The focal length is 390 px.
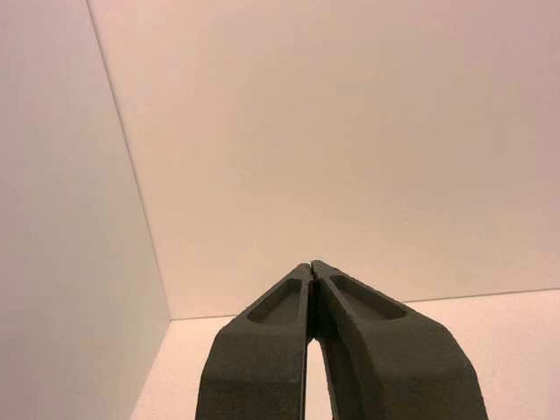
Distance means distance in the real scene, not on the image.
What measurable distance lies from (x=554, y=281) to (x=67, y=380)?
0.723 m

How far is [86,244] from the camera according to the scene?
1.577ft

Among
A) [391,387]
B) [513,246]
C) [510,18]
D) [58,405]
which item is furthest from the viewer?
[513,246]

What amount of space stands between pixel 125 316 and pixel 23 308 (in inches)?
7.16

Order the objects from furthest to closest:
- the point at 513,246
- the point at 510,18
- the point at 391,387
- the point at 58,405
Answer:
the point at 513,246 > the point at 510,18 > the point at 58,405 > the point at 391,387

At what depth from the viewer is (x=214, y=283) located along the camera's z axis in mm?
668

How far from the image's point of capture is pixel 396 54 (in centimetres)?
51.4

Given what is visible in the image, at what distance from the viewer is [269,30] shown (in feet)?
1.698

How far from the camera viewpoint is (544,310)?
0.583 m

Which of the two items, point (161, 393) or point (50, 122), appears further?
point (161, 393)

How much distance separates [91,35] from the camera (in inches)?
20.76

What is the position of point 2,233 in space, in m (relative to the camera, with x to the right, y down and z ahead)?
(-0.260, 0.022, 0.361)

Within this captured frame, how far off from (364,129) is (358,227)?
0.155 meters

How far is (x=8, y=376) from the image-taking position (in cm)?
35.5

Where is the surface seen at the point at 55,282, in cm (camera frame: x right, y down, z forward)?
(-24.8, 8.0, 42.5)

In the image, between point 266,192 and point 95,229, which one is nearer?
point 95,229

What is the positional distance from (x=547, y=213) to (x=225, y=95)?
51.8 cm

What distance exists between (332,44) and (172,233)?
38.1cm

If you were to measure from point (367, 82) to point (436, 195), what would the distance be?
0.201 m

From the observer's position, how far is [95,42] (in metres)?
0.535

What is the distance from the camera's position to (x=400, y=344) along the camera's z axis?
0.251ft

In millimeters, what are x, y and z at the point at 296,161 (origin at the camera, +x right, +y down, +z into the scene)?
(26, -73, 578)
